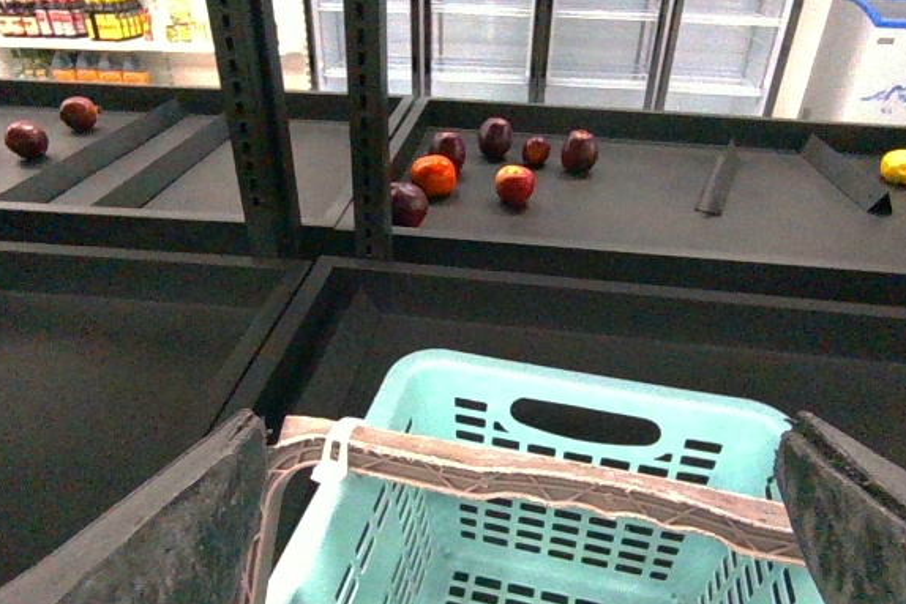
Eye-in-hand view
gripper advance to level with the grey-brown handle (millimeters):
94
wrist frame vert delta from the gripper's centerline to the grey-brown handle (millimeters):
112 down
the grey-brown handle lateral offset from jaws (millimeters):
40 to the right
